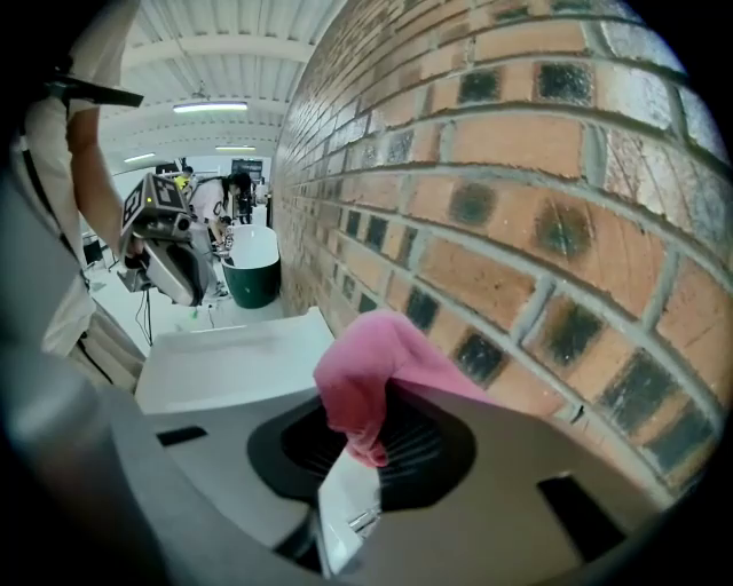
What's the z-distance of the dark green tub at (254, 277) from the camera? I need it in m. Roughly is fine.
around 1.44m

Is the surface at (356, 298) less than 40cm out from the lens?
yes

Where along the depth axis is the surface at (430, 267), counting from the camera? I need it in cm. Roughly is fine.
around 17cm

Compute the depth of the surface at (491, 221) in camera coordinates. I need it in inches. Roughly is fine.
around 4in

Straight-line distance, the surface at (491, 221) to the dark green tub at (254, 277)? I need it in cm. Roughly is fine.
around 175cm

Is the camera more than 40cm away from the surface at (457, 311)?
no

